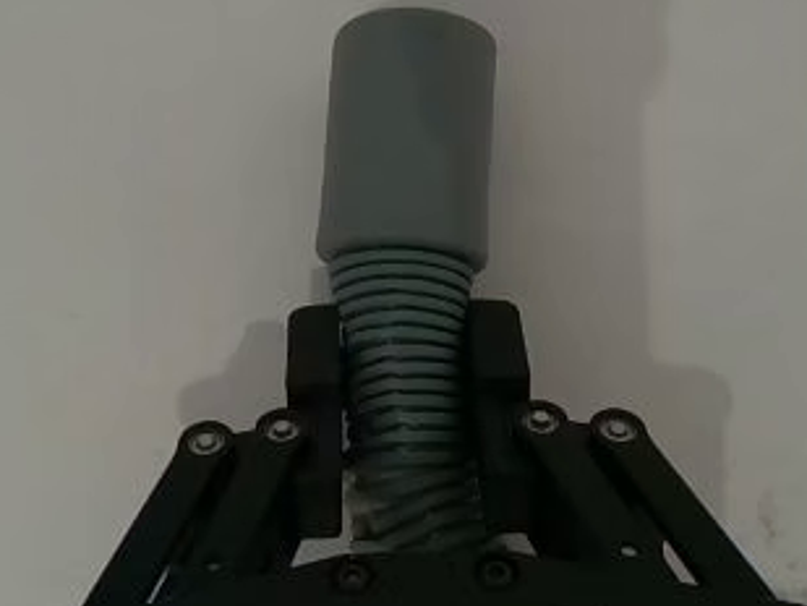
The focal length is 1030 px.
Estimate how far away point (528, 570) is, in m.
0.120
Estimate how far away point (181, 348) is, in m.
0.185
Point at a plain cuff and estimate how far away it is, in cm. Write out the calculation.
Location: (411, 134)
Edge pixels: (328, 131), (492, 140)
Apparent size = sqrt((492 - 328)^2 + (140 - 131)^2) = 164 px
Physical size ≈ 2.8 cm
Distance from the camera = focal length * physical size / apparent size = 1030 * 2.8 / 164 = 17.6 cm
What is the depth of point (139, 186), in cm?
18.8
